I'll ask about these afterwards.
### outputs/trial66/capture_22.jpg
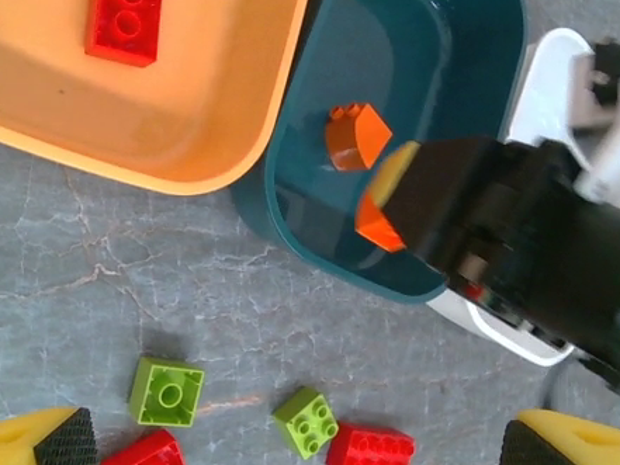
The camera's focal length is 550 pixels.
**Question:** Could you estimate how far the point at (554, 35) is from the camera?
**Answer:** Looks like 41.3 cm.

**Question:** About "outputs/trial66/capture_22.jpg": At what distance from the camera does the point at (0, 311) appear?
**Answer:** Looks like 26.6 cm.

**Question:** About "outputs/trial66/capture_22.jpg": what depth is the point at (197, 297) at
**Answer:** I'd say 32.7 cm.

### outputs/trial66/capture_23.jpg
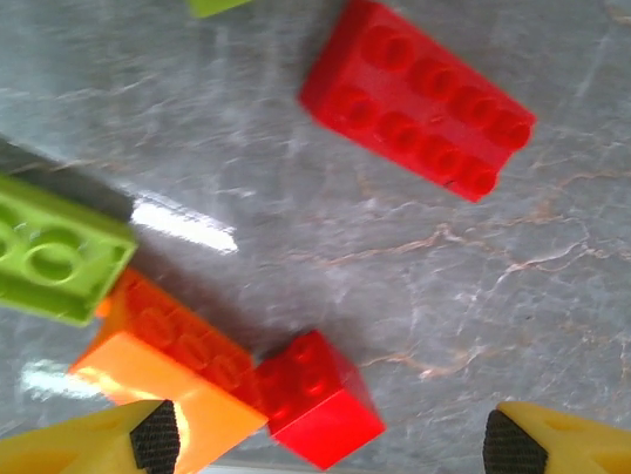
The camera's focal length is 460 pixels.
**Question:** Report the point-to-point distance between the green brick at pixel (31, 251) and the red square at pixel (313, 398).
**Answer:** Around 9.9 cm, point to point.

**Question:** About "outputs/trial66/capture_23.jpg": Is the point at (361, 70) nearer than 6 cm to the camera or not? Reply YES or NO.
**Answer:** NO

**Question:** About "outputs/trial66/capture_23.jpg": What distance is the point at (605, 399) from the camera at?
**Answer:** The camera is 29.8 cm from the point at (605, 399).

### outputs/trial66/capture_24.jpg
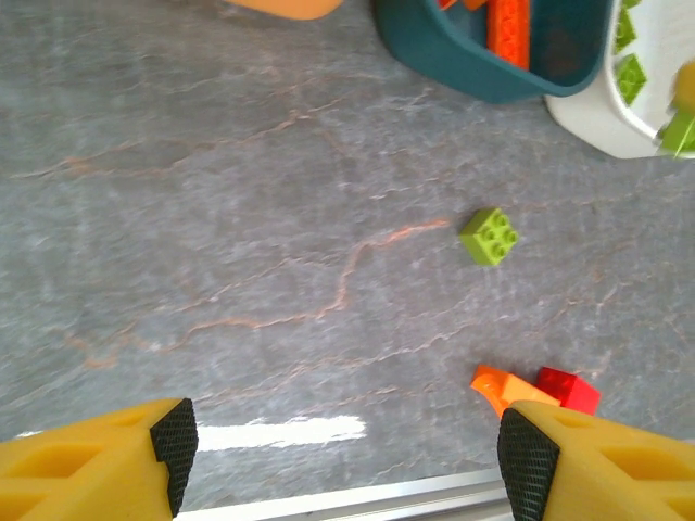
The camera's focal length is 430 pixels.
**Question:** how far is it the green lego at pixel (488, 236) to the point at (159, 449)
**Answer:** roughly 27.8 cm

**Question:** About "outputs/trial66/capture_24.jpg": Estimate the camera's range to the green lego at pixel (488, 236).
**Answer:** It's roughly 31.1 cm from the lens.

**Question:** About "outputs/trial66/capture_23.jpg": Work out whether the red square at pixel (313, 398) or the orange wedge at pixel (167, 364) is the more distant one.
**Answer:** The red square, it's more distant.

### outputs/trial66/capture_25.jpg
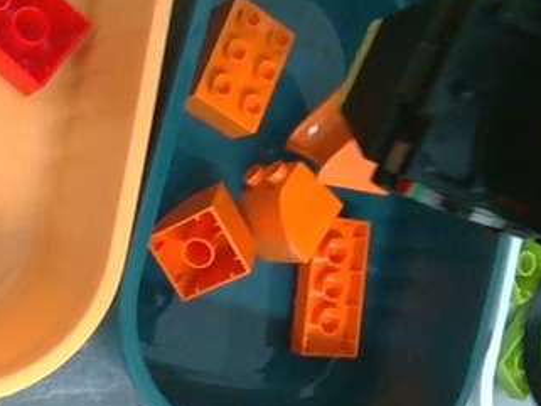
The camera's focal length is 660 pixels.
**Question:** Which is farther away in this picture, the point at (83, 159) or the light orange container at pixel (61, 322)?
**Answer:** That would be the point at (83, 159).

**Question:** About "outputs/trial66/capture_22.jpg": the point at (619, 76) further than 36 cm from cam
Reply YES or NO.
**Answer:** NO

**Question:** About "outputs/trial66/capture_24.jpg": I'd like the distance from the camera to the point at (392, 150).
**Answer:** I'd estimate 29.7 cm.

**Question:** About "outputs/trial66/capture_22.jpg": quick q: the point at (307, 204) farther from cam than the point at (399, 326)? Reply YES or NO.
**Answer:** NO

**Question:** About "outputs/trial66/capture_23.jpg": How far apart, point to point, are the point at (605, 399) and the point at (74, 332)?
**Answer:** That's roughly 32.0 cm.

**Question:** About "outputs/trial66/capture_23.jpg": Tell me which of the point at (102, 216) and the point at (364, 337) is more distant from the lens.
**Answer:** I think the point at (364, 337).

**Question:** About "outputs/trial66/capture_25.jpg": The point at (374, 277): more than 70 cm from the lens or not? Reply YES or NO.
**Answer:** NO

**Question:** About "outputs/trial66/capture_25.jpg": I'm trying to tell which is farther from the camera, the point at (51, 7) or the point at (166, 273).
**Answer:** The point at (166, 273) is further.

